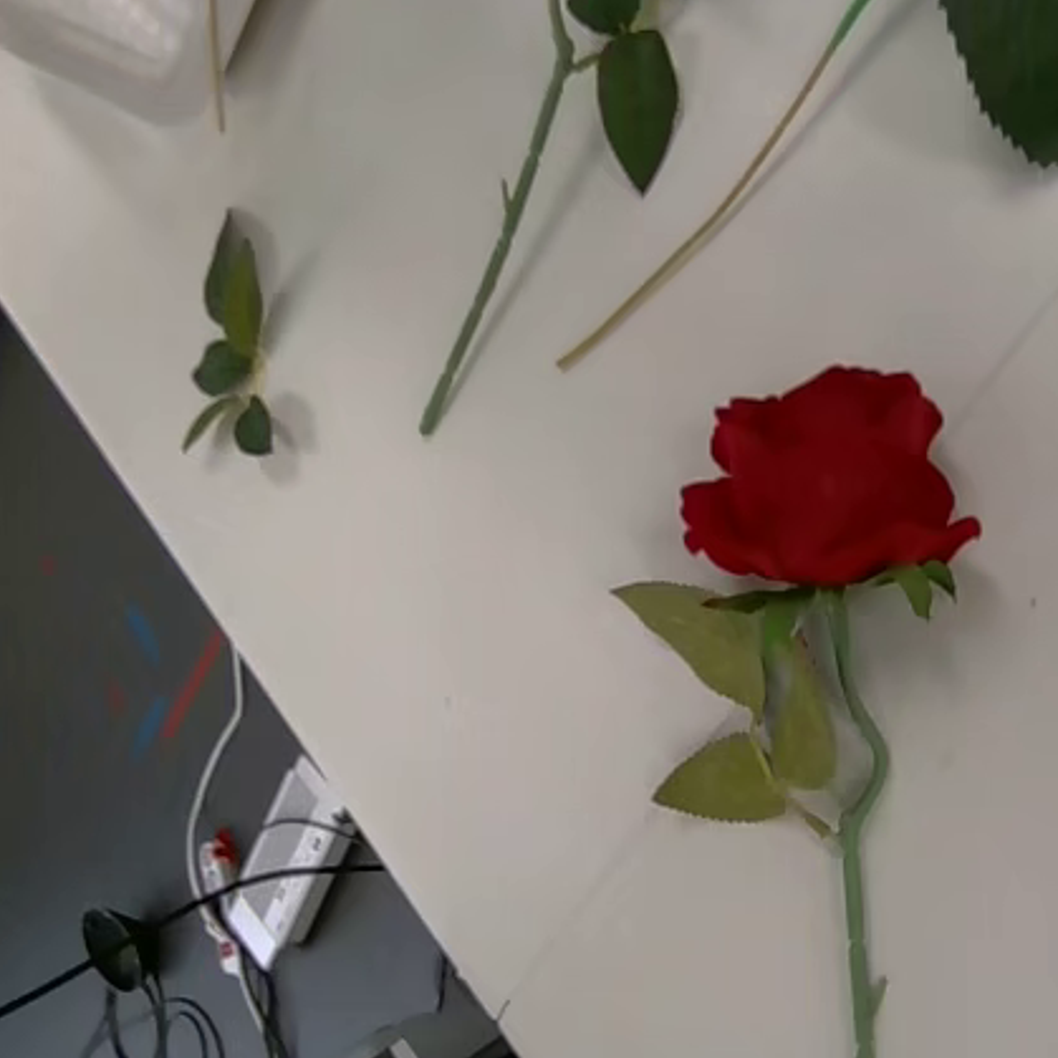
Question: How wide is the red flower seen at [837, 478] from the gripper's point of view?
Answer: Around 7.8 cm, I'd say.

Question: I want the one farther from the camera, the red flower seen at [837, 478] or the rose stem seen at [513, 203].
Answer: It's the rose stem.

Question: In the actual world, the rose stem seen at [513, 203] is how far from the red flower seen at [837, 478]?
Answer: 23.0 cm or so.

